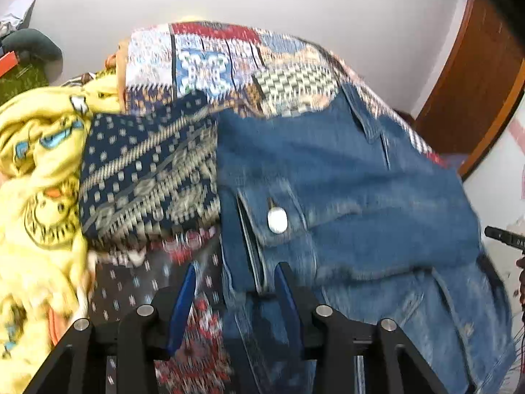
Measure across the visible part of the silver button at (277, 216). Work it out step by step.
Real span ≈ 2.4 cm
Endpoints: (277, 206), (277, 234)
Apparent span = 234 − 206 = 28 px
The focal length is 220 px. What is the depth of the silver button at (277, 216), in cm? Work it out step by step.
Depth = focal length × real span ÷ apparent span = 220 × 2.4 ÷ 28 = 18.9 cm
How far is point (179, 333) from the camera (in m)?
0.077
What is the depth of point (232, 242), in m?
0.202
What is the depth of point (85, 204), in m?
0.220
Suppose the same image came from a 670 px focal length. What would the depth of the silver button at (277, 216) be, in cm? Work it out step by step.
Depth = focal length × real span ÷ apparent span = 670 × 2.4 ÷ 28 = 57.4 cm
